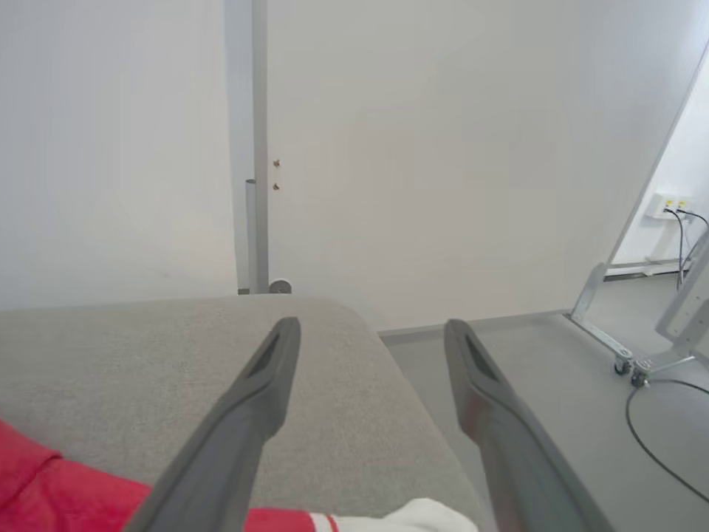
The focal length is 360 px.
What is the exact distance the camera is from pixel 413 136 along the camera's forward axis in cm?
62.4

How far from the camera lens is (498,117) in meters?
0.657

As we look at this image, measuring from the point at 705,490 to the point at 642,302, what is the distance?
2.594 ft

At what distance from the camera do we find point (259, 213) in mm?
600

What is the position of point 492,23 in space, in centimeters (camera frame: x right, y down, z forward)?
(22.2, -39.0, 56.6)

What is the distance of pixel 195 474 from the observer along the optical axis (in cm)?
6.1

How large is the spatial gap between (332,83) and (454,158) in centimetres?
26.6

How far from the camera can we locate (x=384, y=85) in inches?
22.28

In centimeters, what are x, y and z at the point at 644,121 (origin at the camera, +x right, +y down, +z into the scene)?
(64.7, -32.3, 77.1)

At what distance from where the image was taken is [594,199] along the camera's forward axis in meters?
0.847

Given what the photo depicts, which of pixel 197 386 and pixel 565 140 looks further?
pixel 565 140

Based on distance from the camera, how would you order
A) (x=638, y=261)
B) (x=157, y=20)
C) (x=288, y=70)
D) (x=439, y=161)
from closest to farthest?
(x=157, y=20) → (x=288, y=70) → (x=439, y=161) → (x=638, y=261)

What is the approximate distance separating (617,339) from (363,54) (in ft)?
3.569

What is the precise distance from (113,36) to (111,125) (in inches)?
3.96

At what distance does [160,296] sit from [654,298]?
1636 millimetres

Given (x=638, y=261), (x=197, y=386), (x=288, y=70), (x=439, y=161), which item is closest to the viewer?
(x=197, y=386)

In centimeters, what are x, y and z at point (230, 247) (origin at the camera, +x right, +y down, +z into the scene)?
(-19.4, -2.9, 57.2)

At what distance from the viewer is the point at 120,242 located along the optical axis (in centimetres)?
51.1

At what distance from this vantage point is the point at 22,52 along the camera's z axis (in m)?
0.385

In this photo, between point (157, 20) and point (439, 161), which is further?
point (439, 161)

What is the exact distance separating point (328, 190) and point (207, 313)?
312mm

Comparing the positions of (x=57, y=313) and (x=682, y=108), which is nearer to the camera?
(x=57, y=313)

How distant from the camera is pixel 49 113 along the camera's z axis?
1.375ft
